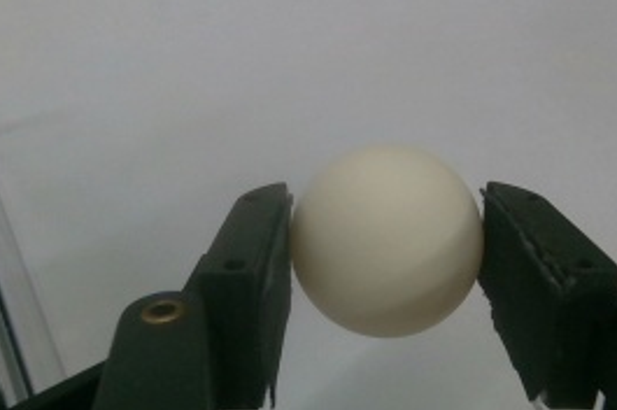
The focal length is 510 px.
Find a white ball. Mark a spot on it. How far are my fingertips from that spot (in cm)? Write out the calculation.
Where the fingertips would meet: pixel (381, 227), depth: about 11.4 cm
White ball: pixel (410, 280), depth: about 8.6 cm
Forward = object depth - fingertip depth = 8.6 - 11.4 = -2.8 cm
Right of the fingertips: about 0.3 cm
Down from the fingertips: about 0.7 cm
Straight-line distance = sqrt(forward^2 + right^2 + down^2) = sqrt((-2.8)^2 + 0.3^2 + 0.7^2) = 2.9 cm
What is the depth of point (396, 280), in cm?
8.6
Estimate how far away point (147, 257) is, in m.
0.209
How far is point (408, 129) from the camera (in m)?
0.274
